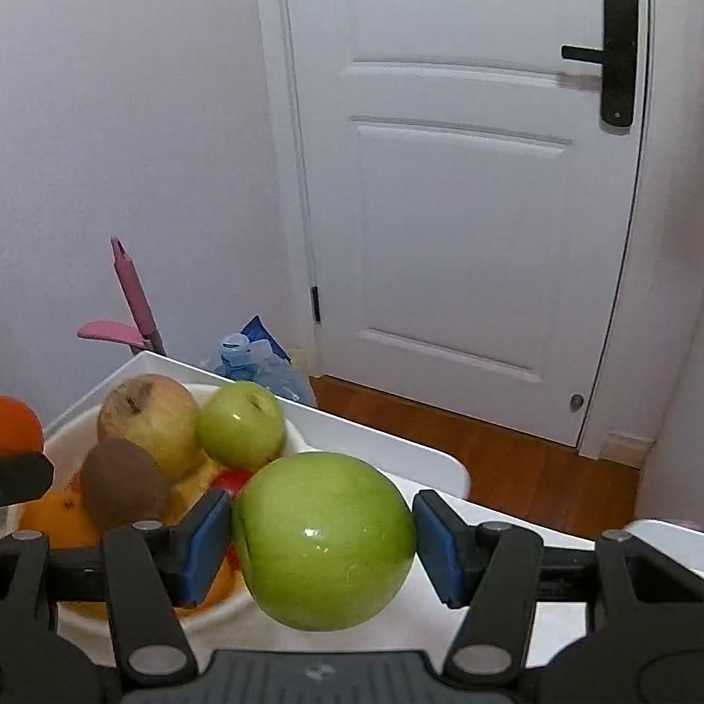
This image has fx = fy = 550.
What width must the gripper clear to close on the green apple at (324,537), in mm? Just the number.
43
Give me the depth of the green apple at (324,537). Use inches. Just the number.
4.7
